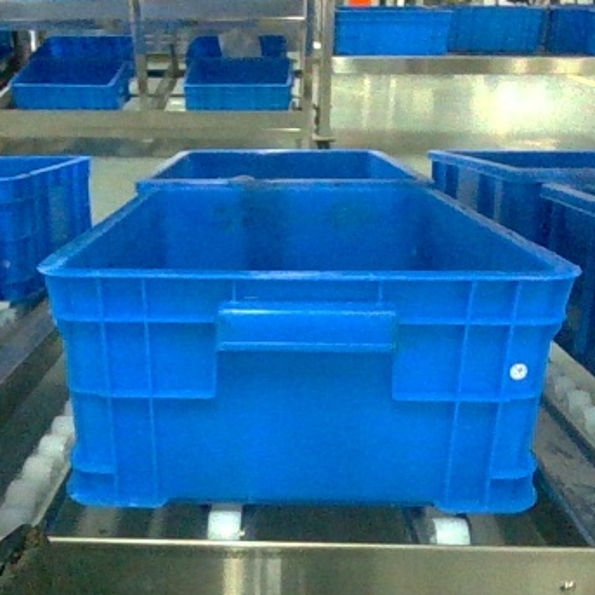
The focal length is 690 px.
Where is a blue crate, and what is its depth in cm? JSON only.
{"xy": [238, 321], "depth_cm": 39.2}
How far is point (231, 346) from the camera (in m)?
0.396
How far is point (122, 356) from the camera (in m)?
0.416
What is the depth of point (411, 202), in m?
0.785
